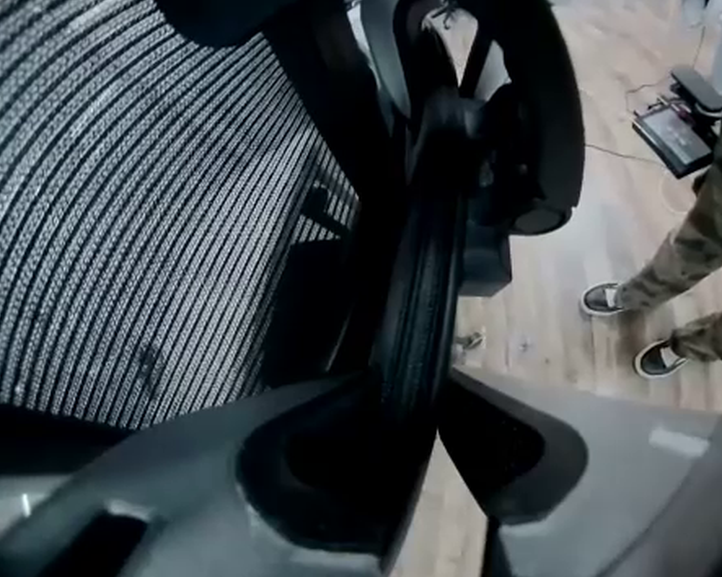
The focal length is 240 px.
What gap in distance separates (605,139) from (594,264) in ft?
2.094

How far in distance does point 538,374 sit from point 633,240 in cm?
60.2

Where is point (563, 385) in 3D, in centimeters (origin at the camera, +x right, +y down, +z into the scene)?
(64.0, 34.8, 62.9)

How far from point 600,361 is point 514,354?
0.972ft

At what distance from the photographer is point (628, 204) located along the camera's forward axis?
560 mm

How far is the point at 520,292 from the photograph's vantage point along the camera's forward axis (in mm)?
786

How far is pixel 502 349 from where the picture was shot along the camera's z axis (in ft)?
2.579

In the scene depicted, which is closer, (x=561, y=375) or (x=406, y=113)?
(x=406, y=113)

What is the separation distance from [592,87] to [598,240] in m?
0.970

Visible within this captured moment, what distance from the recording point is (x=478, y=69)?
0.303 feet

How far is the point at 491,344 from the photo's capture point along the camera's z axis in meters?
0.816

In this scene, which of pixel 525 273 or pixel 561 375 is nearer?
pixel 561 375

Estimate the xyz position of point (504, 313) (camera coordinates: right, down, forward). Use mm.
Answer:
(519, 106, 809)

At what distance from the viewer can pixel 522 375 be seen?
72.4cm

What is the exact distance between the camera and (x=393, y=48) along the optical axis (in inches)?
3.80

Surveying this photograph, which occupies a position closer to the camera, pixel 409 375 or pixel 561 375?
pixel 409 375

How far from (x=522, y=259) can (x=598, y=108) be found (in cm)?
94.5

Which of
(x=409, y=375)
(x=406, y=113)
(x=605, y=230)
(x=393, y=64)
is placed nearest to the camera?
(x=409, y=375)

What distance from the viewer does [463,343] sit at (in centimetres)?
87.7

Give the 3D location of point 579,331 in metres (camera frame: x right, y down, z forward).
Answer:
(0.713, 0.172, 0.630)

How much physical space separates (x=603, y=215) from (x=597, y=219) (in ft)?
0.100

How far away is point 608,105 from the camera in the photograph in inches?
24.36

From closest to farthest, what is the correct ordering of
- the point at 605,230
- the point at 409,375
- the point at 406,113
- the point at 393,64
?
the point at 409,375, the point at 393,64, the point at 406,113, the point at 605,230
